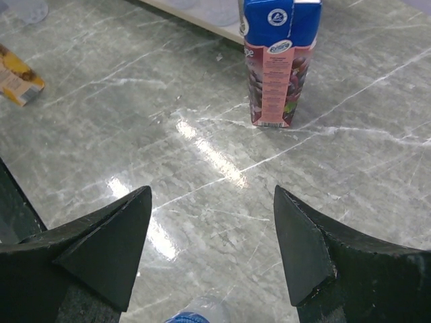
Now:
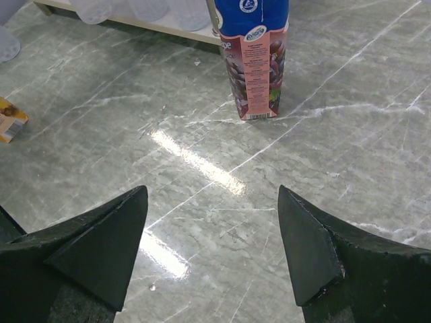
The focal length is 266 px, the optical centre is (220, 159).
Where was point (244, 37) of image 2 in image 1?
[268, 48]
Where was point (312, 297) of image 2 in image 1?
on the gripper
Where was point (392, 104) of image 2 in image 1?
[408, 136]
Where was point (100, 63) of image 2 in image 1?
[122, 41]
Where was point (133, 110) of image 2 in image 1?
[148, 95]
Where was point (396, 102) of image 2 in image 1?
[414, 135]
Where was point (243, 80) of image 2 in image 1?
[260, 88]
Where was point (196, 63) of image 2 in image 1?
[218, 58]
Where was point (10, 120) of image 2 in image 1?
[27, 85]
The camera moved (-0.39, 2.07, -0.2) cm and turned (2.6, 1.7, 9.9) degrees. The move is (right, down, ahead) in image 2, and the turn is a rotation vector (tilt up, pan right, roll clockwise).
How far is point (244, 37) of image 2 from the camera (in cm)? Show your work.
In image 1: (268, 48)
Lens distortion: small
Without the rotation = (268, 48) rotated by (-2.6, -1.7, -9.9) degrees = (241, 57)
Parallax in y = 57 - 37 = 20 px
Pixels from centre = 57 - 159 = -102 px
Depth = (focal length × move down - pixels from centre × move ahead) / parallax = (266 × 2.07 - (-102) × (-0.2)) / 20 = (550.62 - 20.4) / 20 = 530.22 / 20 = 26.5 cm
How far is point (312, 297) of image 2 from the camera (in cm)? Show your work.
In image 1: it moves with the camera, so can't triangulate
Depth by eye ≈ 9.0 cm
